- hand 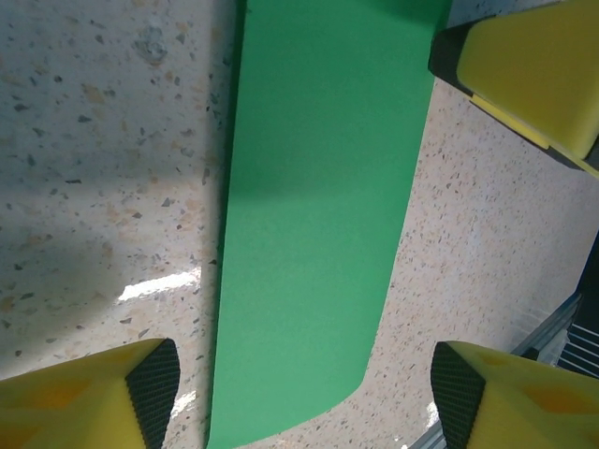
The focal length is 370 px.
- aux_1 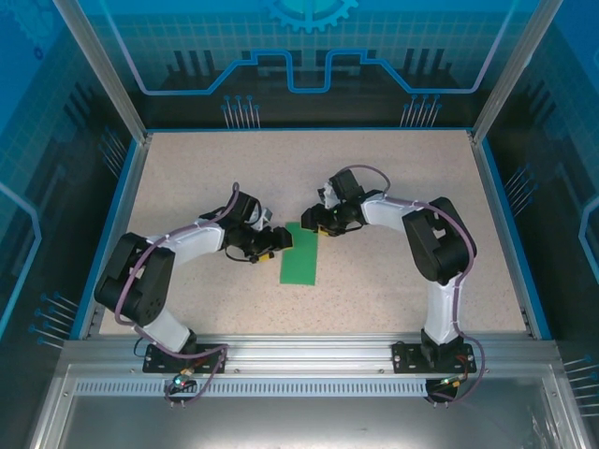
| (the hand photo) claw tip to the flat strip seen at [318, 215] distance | 6.1 centimeters |
